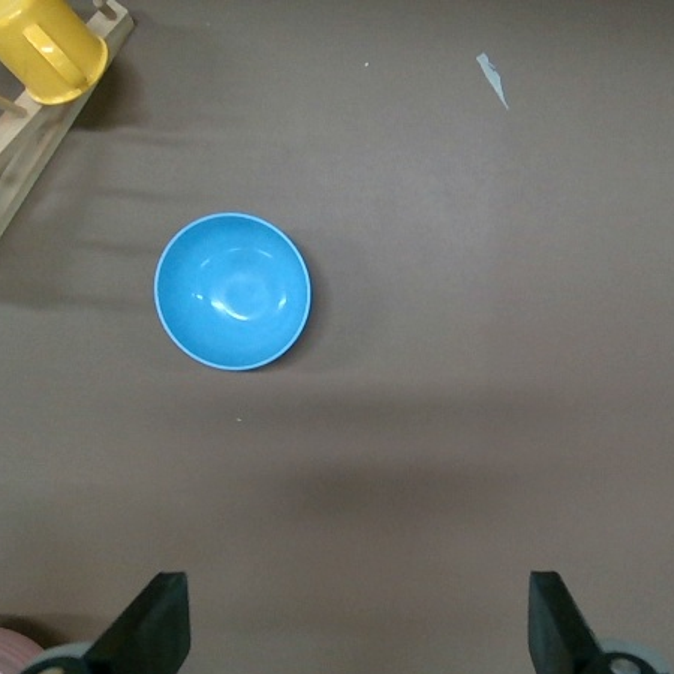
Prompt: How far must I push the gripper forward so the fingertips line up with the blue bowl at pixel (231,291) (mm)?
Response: Looks like 378 millimetres.

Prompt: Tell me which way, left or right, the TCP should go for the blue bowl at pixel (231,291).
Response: Confirmed: left.

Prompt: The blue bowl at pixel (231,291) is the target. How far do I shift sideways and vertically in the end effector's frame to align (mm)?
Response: Shift 143 millimetres to the left and 98 millimetres up.

